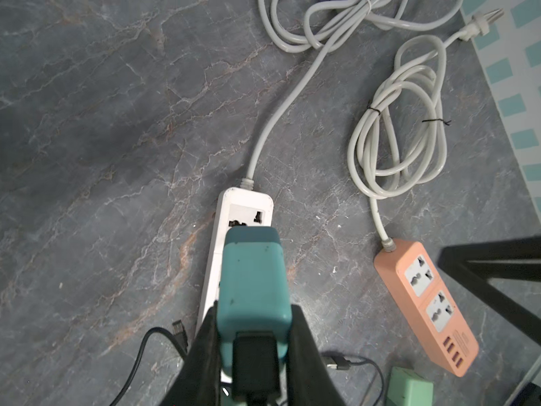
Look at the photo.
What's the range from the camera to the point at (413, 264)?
Estimated at 27.1 cm.
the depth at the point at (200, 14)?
I'd say 22.6 cm.
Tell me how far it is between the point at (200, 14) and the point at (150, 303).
I'd say 27.3 cm.
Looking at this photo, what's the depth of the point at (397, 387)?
27.6 cm from the camera.
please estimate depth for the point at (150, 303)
Its depth is about 20.0 cm.
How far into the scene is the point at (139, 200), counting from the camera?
I'd estimate 19.9 cm.
